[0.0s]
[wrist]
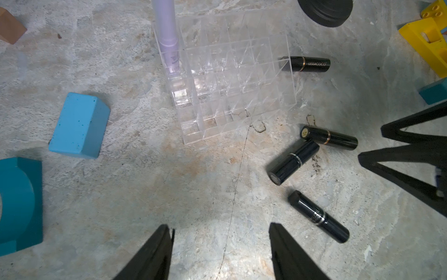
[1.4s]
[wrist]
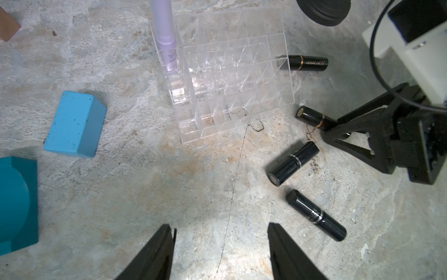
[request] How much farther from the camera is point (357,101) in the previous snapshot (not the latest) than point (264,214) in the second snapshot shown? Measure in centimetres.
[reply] 7.4
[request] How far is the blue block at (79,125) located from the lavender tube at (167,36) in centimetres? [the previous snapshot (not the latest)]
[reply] 11.5
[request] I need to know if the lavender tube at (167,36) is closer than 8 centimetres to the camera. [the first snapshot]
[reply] No.
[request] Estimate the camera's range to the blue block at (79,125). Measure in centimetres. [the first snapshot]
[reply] 15.0
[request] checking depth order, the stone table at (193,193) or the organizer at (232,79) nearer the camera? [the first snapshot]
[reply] stone table
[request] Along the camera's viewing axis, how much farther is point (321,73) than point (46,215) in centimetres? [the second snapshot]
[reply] 11.5
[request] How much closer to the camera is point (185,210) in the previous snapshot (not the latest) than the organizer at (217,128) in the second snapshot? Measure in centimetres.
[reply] 2.9
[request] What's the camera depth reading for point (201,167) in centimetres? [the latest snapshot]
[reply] 19.1
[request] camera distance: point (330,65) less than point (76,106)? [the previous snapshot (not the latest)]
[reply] No.
